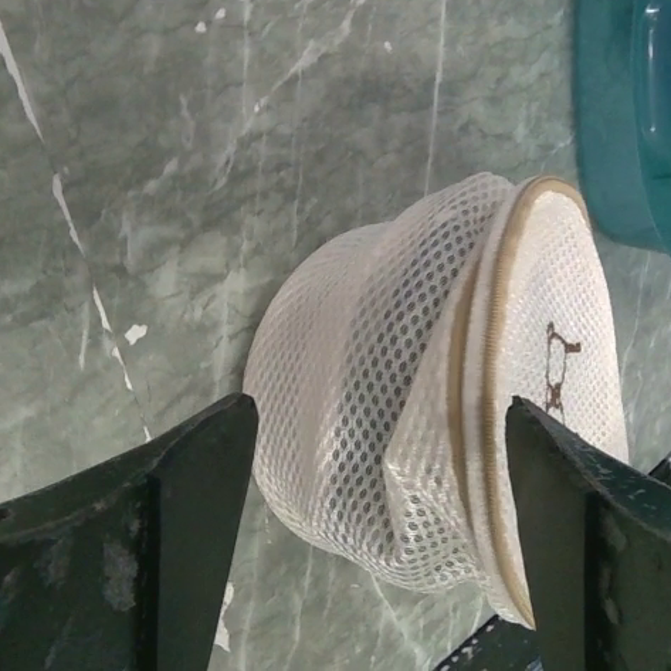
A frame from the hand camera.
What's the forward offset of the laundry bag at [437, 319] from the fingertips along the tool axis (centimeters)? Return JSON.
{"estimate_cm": 4.3}
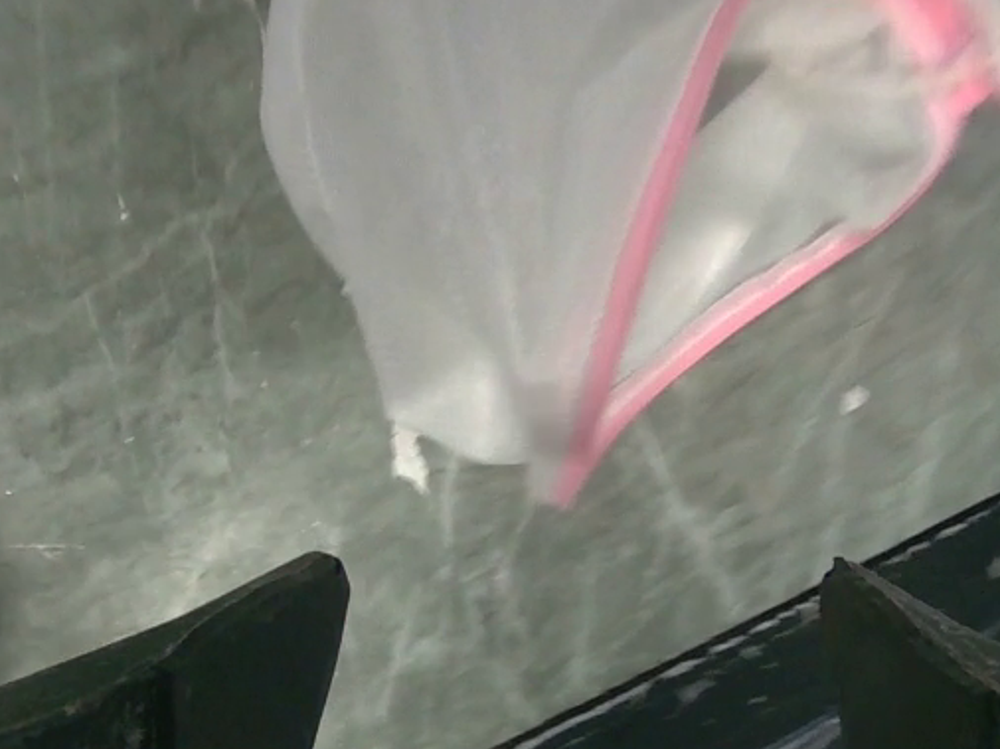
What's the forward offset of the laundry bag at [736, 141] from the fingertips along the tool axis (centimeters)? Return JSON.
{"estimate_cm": 16.0}
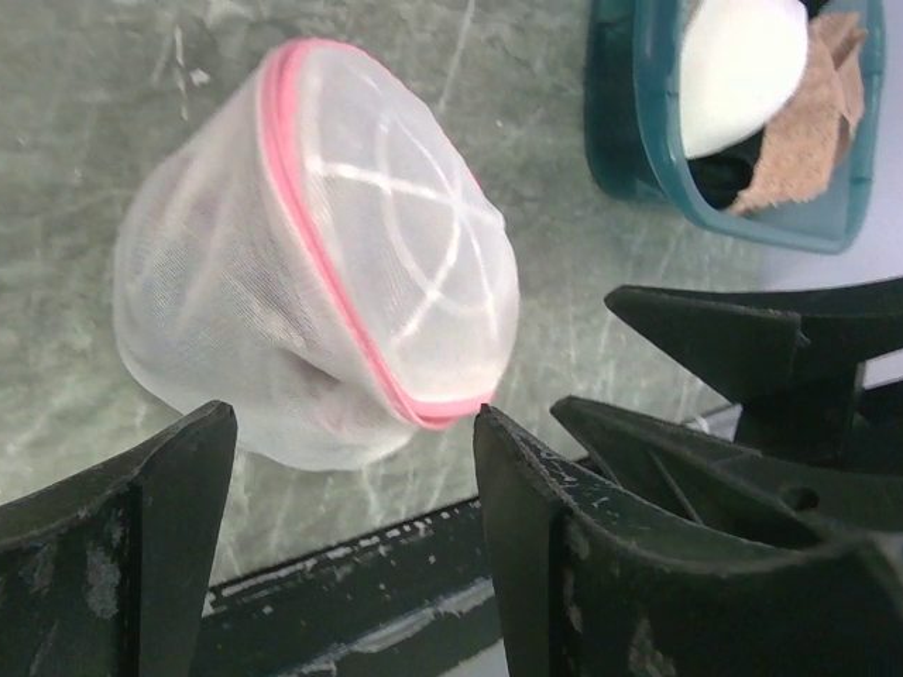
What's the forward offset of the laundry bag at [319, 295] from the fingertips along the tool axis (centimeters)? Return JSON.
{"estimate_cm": 5.1}
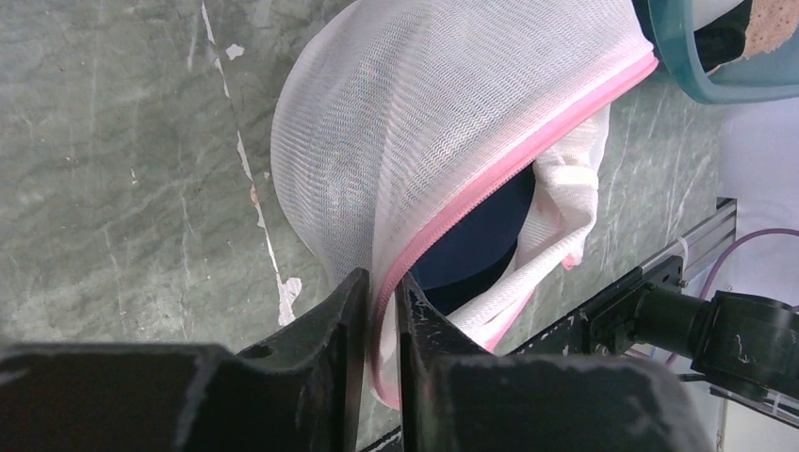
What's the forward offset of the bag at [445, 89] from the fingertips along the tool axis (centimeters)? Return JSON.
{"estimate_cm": 4.1}
